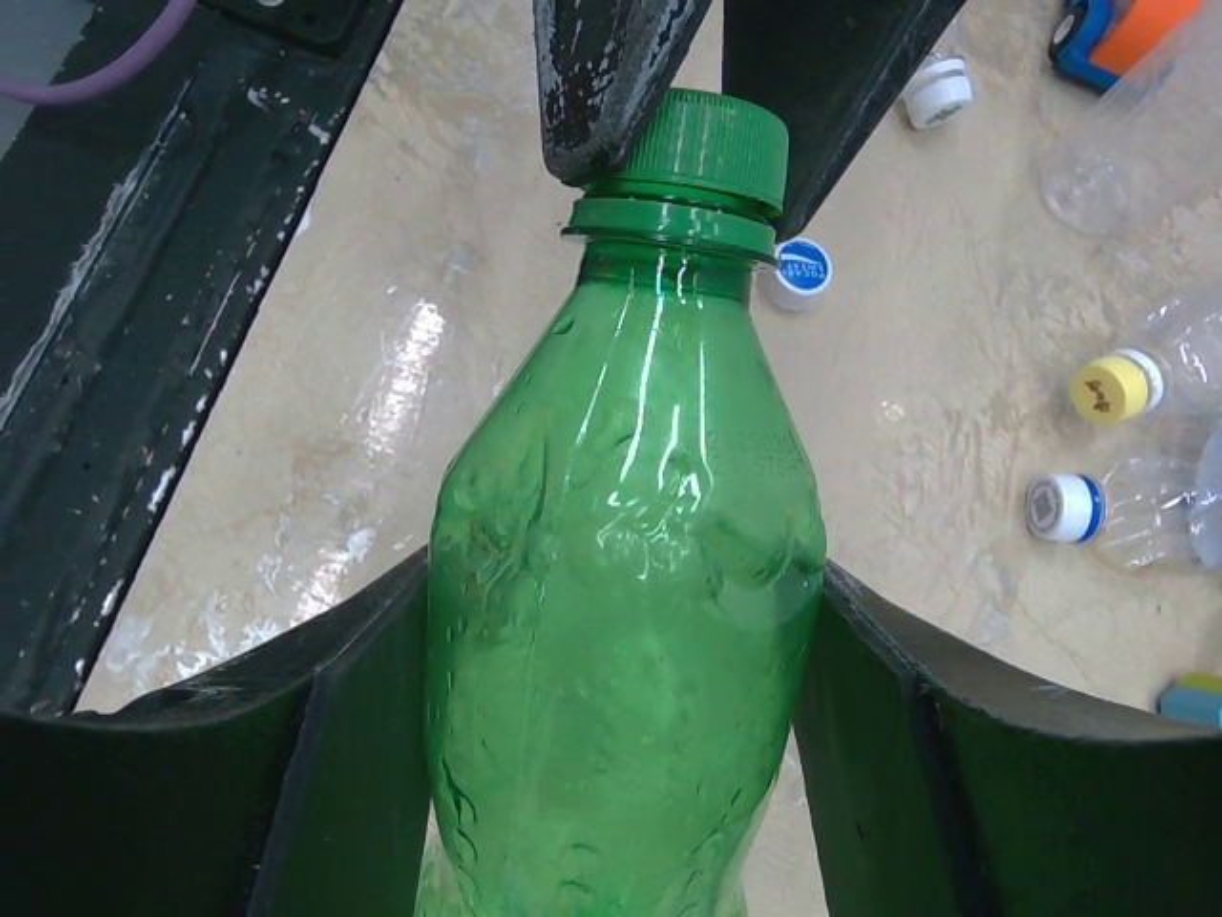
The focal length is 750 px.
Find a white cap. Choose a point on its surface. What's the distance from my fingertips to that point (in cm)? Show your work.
Where the fingertips would meet: at (618, 560), depth ≈ 14.9 cm
White cap: at (1062, 501), depth ≈ 32.4 cm
Forward = object depth − fingertip depth = 32.4 − 14.9 = 17.5 cm
Right of the fingertips ≈ 19.1 cm
Down from the fingertips ≈ -0.4 cm
Total distance = √(forward² + right² + down²) = √(17.5² + 19.1² + (-0.4)²) = 25.9 cm
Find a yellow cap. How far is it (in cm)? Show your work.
Pixel: (1110, 392)
Edges: (1096, 362), (1124, 418)
Size in pixels = √((1124 − 1096)² + (418 − 362)²) = 63 px
Real size ≈ 2.8 cm
Depth = focal length × real size / size in pixels = 750 × 2.8 / 63 = 33.3 cm
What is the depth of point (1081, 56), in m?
0.404
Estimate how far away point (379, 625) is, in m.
0.101
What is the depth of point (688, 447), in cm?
9.7
